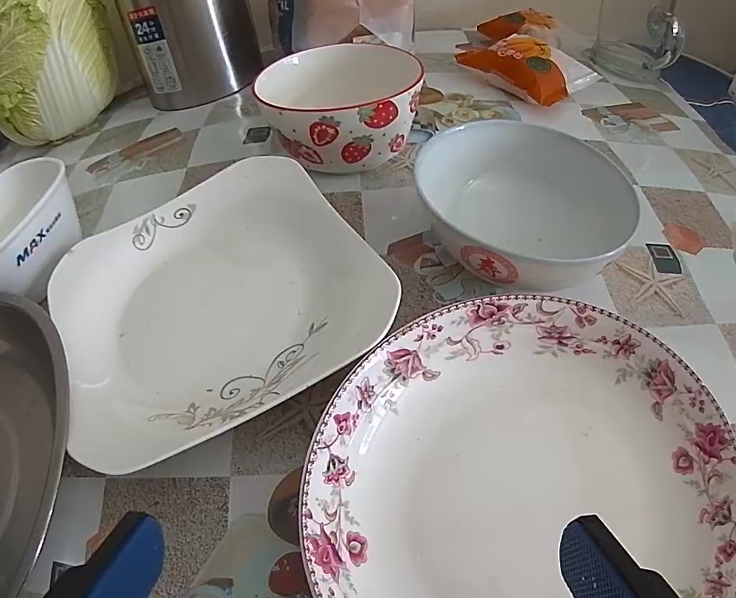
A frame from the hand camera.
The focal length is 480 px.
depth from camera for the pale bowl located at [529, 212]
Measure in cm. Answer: 25.9
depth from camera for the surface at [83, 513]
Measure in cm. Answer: 18.0
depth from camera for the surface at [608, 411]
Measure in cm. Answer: 18.9
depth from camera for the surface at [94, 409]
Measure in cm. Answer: 19.6
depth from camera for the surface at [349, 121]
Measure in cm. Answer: 27.2
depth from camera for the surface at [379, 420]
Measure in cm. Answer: 18.9
